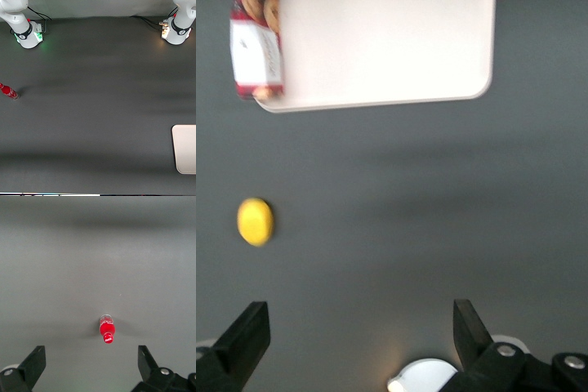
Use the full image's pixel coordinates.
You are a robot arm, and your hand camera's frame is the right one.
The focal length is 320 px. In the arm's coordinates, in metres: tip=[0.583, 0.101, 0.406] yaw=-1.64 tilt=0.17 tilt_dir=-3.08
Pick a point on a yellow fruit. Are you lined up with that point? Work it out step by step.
Yellow fruit: at (255, 222)
Where the gripper would land: (367, 153)
Gap right in the picture ≈ -0.196 m
Gap up in the picture ≈ -0.112 m
Picture right, in the arm's axes = (cos(yaw), sin(yaw)) = (cos(-1.64), sin(-1.64)) = (-0.069, -0.998)
Picture up, in the arm's axes = (-sin(yaw), cos(yaw)) = (0.998, -0.069)
Move = gap right · picture right + gap up · picture up = -0.196 · (-0.069, -0.998) + (-0.112) · (0.998, -0.069) = (-0.098, 0.203) m
New position = tip + move = (0.583, 0.101) + (-0.098, 0.203) = (0.485, 0.304) m
Length of the move = √((-0.098)² + 0.203²) = 0.225 m
Lined up (within 0.02 m)? 0.225 ≥ 0.02, so no
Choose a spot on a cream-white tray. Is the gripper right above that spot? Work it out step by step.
Cream-white tray: at (389, 48)
Where the gripper would land: (367, 153)
Gap right in the picture ≈ 0.038 m
Gap up in the picture ≈ 0.163 m
Picture right, in the arm's axes = (cos(yaw), sin(yaw)) = (cos(-1.64), sin(-1.64)) = (-0.069, -0.998)
Picture up, in the arm's axes = (-sin(yaw), cos(yaw)) = (0.998, -0.069)
Move = gap right · picture right + gap up · picture up = 0.038 · (-0.069, -0.998) + 0.163 · (0.998, -0.069) = (0.160, -0.049) m
New position = tip + move = (0.583, 0.101) + (0.160, -0.049) = (0.743, 0.052) m
Length of the move = √(0.160² + (-0.049)²) = 0.167 m
Lined up (within 0.02 m)? 0.167 ≥ 0.02, so no
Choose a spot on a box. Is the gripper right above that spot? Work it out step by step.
Box: at (257, 55)
Where the gripper would land: (367, 153)
Gap right in the picture ≈ -0.152 m
Gap up in the picture ≈ 0.151 m
Picture right, in the arm's axes = (cos(yaw), sin(yaw)) = (cos(-1.64), sin(-1.64)) = (-0.069, -0.998)
Picture up, in the arm's axes = (-sin(yaw), cos(yaw)) = (0.998, -0.069)
Move = gap right · picture right + gap up · picture up = -0.152 · (-0.069, -0.998) + 0.151 · (0.998, -0.069) = (0.161, 0.141) m
New position = tip + move = (0.583, 0.101) + (0.161, 0.141) = (0.744, 0.242) m
Length of the move = √(0.161² + 0.141²) = 0.214 m
Lined up (within 0.02 m)? 0.214 ≥ 0.02, so no
